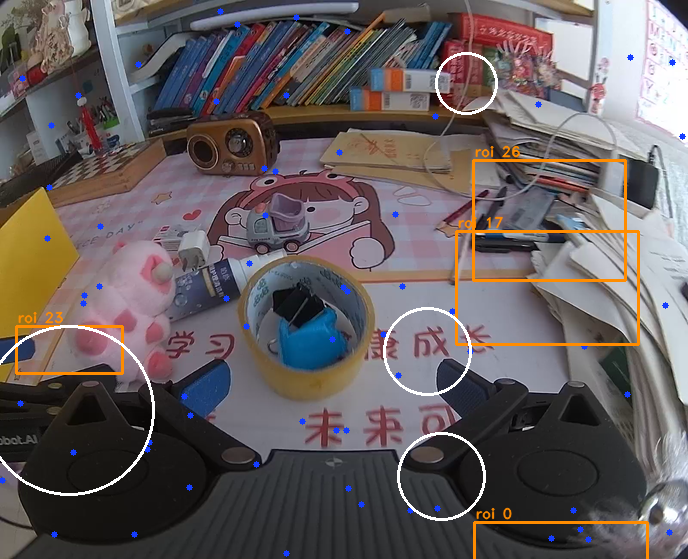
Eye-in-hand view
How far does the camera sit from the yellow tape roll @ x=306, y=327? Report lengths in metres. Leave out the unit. 0.203
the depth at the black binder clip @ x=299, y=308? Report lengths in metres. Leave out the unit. 0.217
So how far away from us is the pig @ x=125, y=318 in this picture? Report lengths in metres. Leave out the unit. 0.176
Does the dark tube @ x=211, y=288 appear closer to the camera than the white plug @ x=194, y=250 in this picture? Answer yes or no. Yes.
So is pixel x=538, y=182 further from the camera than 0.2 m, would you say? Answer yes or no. Yes.
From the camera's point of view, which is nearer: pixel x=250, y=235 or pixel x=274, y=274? pixel x=274, y=274
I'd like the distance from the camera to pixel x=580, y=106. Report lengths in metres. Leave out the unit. 0.408
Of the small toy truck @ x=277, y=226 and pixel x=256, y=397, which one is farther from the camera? small toy truck @ x=277, y=226
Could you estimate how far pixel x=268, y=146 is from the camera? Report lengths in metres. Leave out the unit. 0.408
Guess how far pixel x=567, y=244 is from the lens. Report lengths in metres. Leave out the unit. 0.228
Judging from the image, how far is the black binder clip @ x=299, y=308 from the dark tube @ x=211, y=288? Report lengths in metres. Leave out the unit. 0.084
